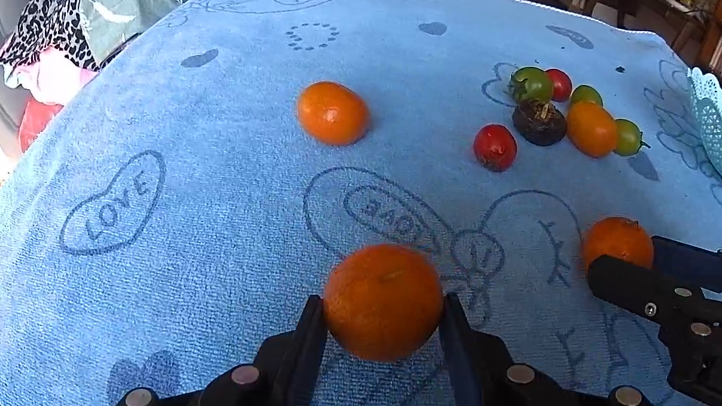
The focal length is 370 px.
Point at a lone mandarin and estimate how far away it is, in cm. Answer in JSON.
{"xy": [333, 113], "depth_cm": 19.3}
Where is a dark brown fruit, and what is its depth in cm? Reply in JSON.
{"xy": [539, 122], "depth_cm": 22.2}
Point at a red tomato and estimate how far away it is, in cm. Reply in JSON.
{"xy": [494, 146], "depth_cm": 20.0}
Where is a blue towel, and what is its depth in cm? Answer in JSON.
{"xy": [160, 295], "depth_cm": 13.5}
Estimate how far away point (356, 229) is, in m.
0.173
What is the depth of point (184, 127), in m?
0.210
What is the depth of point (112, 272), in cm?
13.8
